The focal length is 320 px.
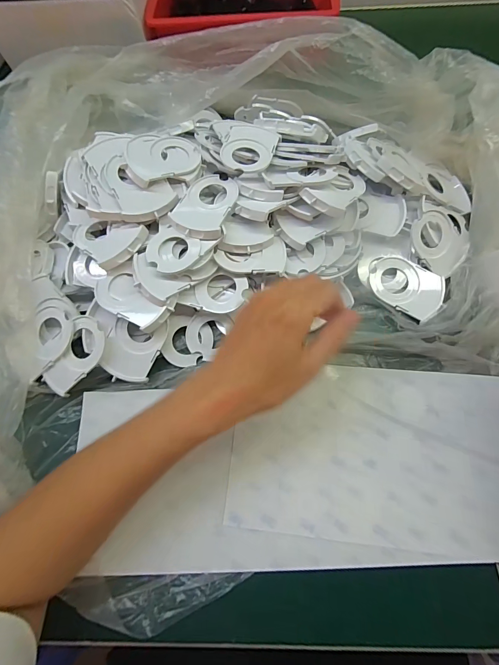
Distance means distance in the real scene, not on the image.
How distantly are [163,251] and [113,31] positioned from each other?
41.6cm

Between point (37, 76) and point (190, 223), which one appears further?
point (37, 76)

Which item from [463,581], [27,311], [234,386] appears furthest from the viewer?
[27,311]

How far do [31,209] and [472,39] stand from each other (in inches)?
44.38

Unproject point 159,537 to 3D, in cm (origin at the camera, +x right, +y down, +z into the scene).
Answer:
(-7.4, 16.2, 29.9)

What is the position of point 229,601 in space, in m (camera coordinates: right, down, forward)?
(-0.015, 0.200, 0.288)

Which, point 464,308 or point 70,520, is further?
point 464,308

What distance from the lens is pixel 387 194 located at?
1.144 ft

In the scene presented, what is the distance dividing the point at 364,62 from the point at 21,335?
1.522 ft

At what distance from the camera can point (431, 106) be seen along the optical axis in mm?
336

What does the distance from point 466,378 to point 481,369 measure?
1.8 cm

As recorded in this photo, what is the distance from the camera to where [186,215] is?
31.3 cm

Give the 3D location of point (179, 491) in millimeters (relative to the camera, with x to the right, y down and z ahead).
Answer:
(-60, 132, 310)

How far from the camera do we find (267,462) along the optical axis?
0.313 m

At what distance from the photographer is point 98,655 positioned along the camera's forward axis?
1.480 ft

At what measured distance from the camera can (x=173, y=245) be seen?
0.320 meters

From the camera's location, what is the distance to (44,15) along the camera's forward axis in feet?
1.390

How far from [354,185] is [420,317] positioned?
0.159 meters

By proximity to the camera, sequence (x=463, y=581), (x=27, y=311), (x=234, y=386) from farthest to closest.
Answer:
1. (x=27, y=311)
2. (x=463, y=581)
3. (x=234, y=386)

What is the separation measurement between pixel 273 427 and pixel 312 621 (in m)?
0.137

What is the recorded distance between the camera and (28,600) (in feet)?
0.813

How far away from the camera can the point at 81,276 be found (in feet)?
1.100
